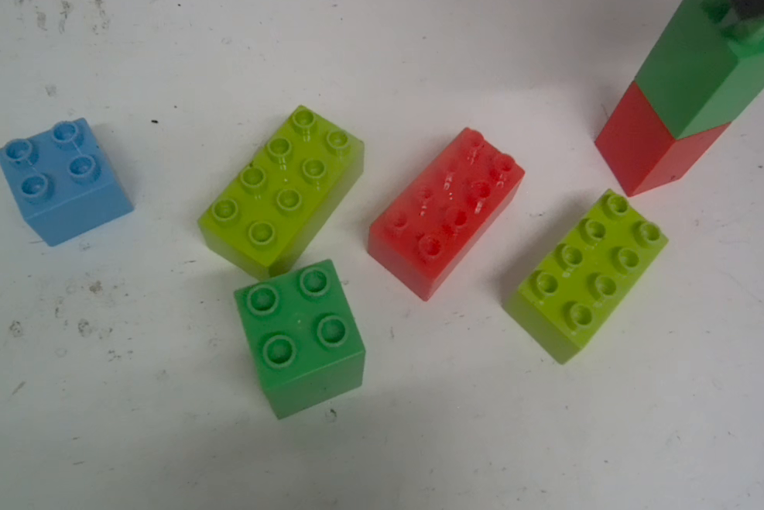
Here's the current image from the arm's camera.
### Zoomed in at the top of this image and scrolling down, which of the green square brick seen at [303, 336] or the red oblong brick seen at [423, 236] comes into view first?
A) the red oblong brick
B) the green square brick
A) the red oblong brick

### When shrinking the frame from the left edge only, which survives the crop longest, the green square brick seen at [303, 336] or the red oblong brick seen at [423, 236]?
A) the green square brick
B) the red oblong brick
B) the red oblong brick

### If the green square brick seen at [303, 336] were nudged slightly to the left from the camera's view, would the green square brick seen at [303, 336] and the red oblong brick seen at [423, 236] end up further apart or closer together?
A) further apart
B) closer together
A) further apart

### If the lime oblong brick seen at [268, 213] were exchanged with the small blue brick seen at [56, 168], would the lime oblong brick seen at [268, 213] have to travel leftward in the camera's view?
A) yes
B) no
A) yes

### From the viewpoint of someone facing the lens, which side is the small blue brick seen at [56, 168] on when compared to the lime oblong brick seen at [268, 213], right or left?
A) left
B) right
B) right

